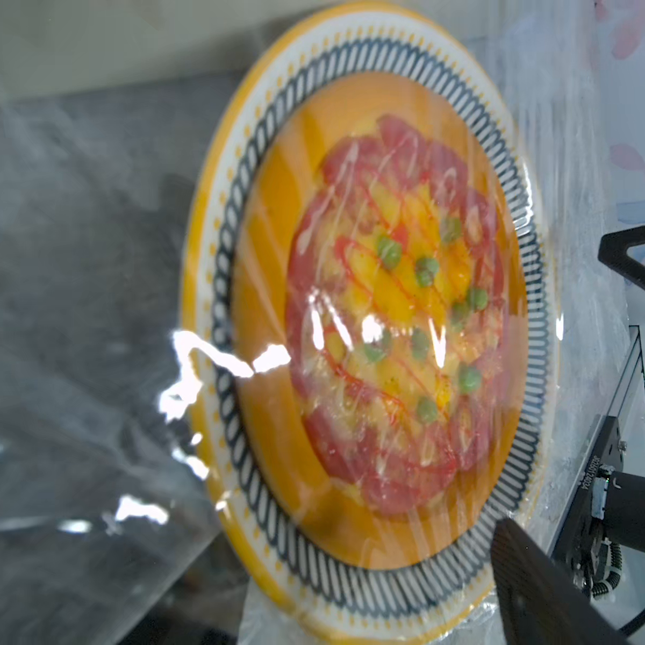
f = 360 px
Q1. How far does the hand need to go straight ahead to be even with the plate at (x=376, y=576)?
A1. 0.010m forward.

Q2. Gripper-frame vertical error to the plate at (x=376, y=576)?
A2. 0.035m down.

